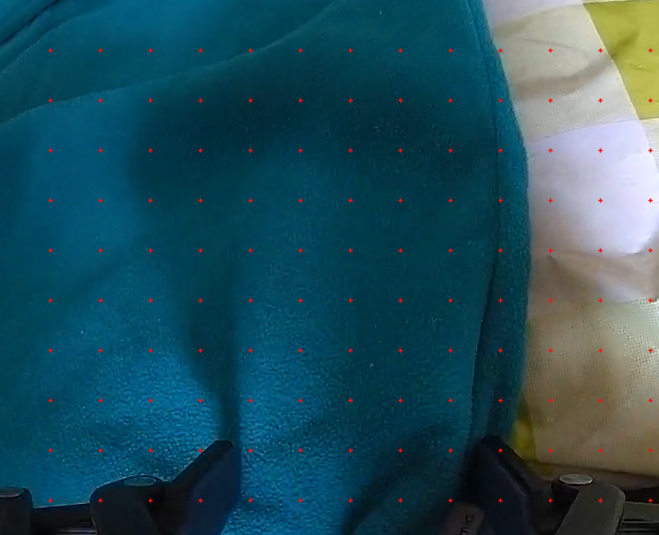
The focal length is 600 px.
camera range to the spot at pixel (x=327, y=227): 15.4 cm
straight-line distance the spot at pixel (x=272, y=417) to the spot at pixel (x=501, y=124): 9.6 cm
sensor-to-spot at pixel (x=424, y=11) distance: 18.9 cm
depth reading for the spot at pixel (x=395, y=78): 16.5 cm
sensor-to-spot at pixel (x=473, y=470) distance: 12.2 cm
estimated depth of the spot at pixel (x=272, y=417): 13.7 cm
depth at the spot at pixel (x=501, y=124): 15.6 cm
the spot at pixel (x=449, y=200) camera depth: 14.7 cm
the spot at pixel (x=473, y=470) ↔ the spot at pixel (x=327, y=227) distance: 6.9 cm
